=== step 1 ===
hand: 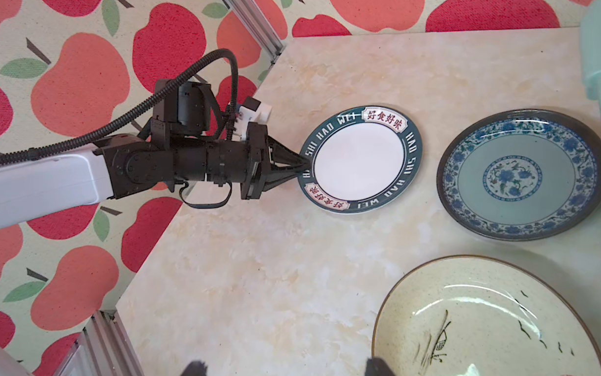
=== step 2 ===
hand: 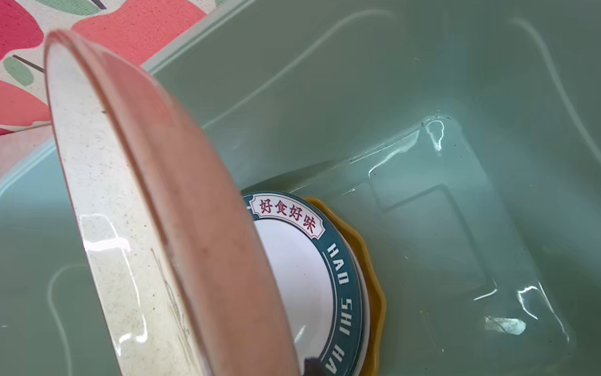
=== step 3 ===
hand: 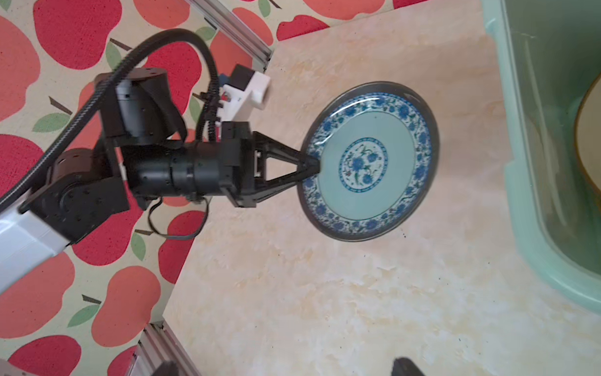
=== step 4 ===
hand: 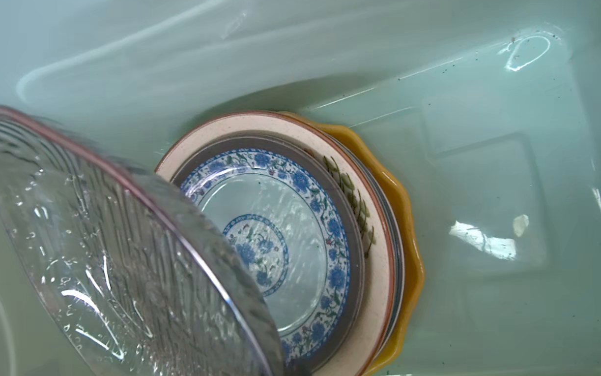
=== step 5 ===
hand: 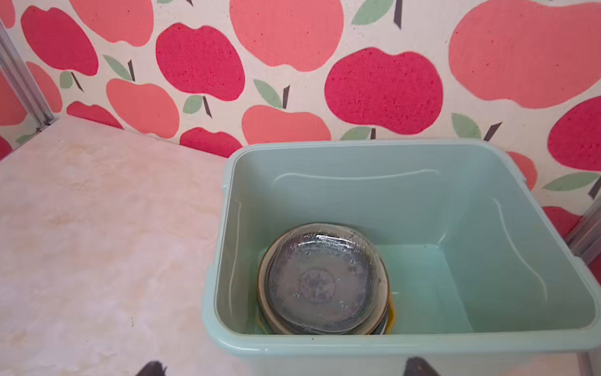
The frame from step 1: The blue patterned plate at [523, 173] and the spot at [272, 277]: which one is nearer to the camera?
the blue patterned plate at [523, 173]

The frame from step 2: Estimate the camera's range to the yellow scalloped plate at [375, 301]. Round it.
approx. 27 cm

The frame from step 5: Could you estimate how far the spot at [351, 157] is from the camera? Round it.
approx. 45 cm

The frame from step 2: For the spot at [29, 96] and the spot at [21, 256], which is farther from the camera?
the spot at [29, 96]

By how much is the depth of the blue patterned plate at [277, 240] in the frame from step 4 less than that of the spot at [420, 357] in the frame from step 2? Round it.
5 cm

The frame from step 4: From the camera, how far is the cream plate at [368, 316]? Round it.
approx. 19 cm

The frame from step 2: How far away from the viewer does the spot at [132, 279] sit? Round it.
approx. 18 cm

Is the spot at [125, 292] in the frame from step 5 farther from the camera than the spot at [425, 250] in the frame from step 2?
yes

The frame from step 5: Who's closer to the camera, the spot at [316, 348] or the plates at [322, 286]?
the spot at [316, 348]

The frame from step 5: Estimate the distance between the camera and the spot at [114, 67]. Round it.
approx. 68 cm

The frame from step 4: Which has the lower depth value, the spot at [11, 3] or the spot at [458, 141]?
the spot at [11, 3]

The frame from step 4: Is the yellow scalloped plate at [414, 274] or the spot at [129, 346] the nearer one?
the spot at [129, 346]

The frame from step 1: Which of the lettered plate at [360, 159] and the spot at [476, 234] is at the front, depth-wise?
the spot at [476, 234]

